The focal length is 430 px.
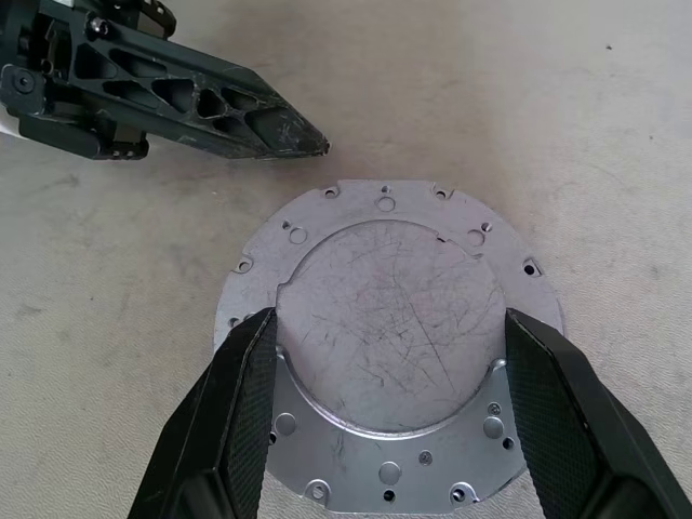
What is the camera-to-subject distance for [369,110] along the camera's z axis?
166mm

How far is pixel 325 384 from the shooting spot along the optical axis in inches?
3.87

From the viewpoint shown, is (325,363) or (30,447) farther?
(30,447)

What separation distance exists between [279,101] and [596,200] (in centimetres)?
11.1

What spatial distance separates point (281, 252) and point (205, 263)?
0.048 m

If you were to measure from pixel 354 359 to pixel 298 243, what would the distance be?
33mm

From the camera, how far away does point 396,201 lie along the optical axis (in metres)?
0.114

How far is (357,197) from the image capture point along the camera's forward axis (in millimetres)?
115

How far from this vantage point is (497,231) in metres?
0.113

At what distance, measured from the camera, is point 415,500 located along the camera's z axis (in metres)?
0.090

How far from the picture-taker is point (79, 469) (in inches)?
4.96

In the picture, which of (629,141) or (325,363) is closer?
(325,363)

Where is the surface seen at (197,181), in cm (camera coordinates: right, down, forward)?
(-5.4, -3.0, 16.1)

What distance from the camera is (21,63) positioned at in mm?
113

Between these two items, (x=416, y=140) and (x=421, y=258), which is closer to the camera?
(x=421, y=258)

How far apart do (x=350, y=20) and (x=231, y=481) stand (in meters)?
0.184

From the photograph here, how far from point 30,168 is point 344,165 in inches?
5.08

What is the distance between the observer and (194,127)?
0.122 meters

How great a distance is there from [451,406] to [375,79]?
13.1 centimetres

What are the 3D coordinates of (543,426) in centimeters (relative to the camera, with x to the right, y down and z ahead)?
(3.7, 3.1, 7.8)

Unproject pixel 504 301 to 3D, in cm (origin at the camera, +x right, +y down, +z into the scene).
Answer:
(4.0, 1.0, 10.4)
